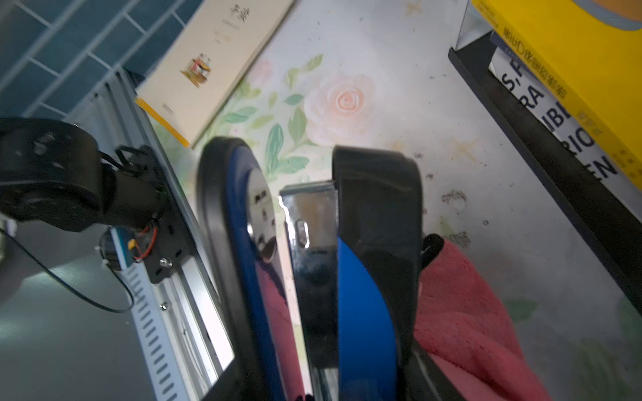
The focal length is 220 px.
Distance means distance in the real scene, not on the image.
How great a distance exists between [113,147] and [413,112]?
0.476 metres

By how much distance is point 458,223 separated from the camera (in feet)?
0.693

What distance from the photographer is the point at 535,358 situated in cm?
17.5

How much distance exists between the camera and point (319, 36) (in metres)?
0.308

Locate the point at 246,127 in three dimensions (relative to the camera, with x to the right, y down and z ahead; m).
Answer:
(-0.107, -0.102, 0.310)

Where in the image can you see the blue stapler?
(313, 243)

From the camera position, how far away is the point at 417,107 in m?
0.247

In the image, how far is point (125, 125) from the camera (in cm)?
38.9

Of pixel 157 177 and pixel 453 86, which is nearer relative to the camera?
pixel 453 86

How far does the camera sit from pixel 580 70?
5.11 inches

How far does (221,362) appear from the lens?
24.9 centimetres

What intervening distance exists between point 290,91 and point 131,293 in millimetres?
329

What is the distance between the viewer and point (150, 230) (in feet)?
0.987

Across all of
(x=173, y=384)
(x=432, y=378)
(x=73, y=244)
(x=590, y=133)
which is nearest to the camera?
(x=432, y=378)

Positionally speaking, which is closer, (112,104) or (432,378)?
(432,378)

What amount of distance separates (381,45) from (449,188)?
0.613 feet

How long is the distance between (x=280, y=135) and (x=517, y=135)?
25.0cm

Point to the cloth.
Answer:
[469, 312]

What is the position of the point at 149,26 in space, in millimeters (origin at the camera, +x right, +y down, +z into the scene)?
(-321, -311, 414)
